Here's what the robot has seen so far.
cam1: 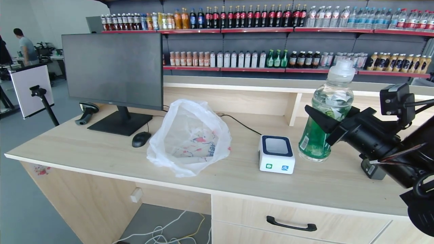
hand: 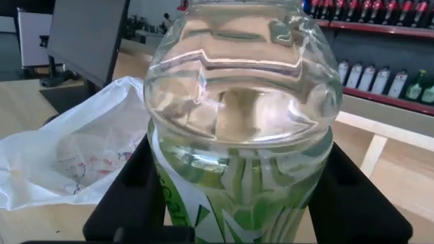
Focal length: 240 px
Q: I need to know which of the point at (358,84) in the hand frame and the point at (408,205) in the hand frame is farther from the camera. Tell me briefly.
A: That's the point at (358,84) in the hand frame.
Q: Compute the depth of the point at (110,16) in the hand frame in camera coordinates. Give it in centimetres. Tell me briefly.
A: Approximately 56 centimeters.
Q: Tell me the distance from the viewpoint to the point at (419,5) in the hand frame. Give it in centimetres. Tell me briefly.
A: Roughly 147 centimeters.
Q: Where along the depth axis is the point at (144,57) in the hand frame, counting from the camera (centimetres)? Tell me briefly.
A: Looks like 71 centimeters.
